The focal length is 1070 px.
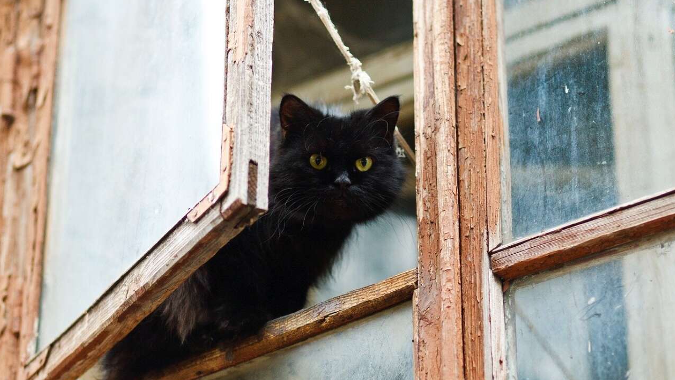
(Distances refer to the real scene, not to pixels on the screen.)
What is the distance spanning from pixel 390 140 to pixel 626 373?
4.70 feet

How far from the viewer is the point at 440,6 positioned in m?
2.73

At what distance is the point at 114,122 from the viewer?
291 centimetres

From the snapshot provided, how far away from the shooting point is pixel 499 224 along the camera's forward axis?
2413 millimetres

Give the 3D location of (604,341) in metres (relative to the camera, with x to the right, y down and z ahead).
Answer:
(0.53, 0.30, 2.13)

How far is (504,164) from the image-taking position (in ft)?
8.18

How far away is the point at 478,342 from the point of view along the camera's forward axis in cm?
229

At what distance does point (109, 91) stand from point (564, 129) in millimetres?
1297

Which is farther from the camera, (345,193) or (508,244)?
(345,193)

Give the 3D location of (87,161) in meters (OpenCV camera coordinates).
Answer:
(-0.71, -0.08, 3.03)

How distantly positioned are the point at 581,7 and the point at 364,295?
0.84 metres

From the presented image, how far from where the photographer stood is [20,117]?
3.49 meters

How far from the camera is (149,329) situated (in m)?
2.89

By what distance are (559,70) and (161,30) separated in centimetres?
101

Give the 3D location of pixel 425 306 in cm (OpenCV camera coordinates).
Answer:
(19, 25, 236)

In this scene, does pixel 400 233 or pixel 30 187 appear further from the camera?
pixel 400 233

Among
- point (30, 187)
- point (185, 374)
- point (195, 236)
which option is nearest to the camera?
point (195, 236)

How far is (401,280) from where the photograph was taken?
8.02ft

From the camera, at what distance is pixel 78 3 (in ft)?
11.1

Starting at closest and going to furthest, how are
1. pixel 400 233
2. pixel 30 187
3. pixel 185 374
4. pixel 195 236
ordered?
pixel 195 236
pixel 185 374
pixel 30 187
pixel 400 233

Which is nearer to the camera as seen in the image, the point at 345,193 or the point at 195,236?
the point at 195,236

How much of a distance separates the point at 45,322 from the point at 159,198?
2.68 feet

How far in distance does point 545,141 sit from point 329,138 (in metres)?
0.89
